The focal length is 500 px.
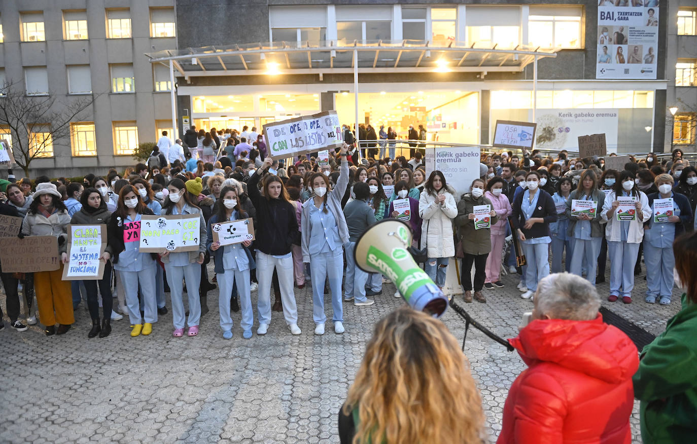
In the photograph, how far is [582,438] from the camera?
2.16m

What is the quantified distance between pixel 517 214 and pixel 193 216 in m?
5.15

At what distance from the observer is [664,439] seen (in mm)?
2445

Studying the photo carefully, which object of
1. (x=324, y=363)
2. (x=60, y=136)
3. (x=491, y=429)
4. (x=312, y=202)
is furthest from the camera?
(x=60, y=136)

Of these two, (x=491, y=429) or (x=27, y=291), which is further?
(x=27, y=291)

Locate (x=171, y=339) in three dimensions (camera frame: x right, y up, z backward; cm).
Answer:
(-237, -157, -663)

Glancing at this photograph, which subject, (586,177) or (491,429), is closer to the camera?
(491,429)

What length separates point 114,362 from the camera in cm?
590

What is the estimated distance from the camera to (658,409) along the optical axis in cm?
250

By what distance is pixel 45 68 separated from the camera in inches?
1235

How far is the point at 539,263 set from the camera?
26.2 ft

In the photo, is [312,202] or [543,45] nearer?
[312,202]

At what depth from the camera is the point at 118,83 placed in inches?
1242

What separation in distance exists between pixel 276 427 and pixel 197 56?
19055 millimetres

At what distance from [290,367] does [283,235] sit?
5.82 feet

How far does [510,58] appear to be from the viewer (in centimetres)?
2338

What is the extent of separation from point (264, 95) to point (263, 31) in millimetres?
3133

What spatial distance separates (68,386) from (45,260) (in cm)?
206

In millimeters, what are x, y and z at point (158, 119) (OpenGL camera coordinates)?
(-12117, 6520, -31609)

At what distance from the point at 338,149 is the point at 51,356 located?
12.6 meters

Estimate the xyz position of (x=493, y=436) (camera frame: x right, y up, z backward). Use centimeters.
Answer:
(124, -183, -423)

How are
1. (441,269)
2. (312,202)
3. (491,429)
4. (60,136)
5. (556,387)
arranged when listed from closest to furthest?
(556,387) < (491,429) < (312,202) < (441,269) < (60,136)

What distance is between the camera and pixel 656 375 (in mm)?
2365
